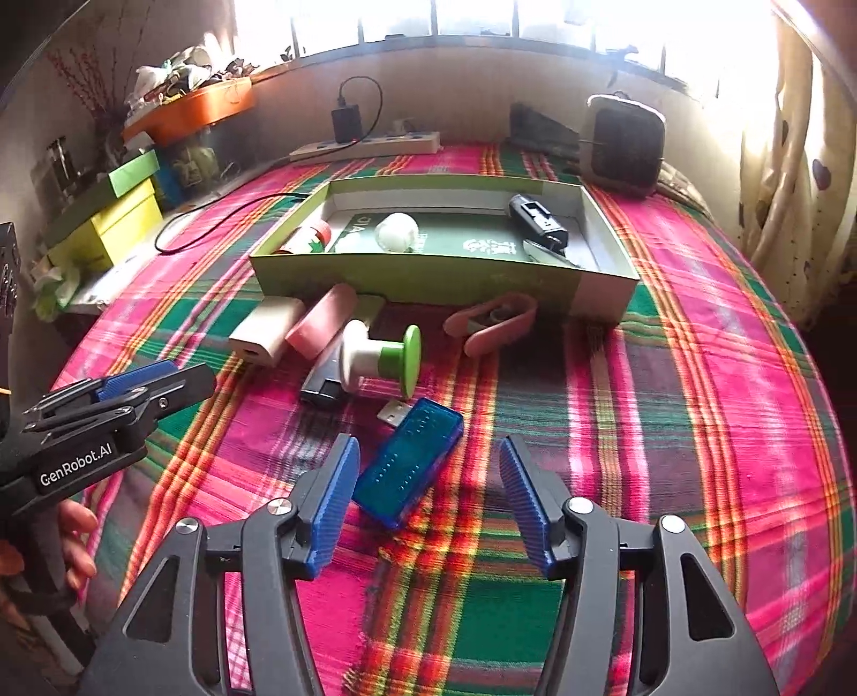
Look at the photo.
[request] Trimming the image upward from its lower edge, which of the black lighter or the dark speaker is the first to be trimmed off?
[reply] The black lighter.
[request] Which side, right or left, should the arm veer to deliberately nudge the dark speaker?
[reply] Right.
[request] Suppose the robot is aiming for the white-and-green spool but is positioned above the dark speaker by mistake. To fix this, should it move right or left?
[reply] Left.
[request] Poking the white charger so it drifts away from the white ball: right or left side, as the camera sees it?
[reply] Right.
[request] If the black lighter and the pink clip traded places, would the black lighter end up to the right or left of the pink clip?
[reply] Right.
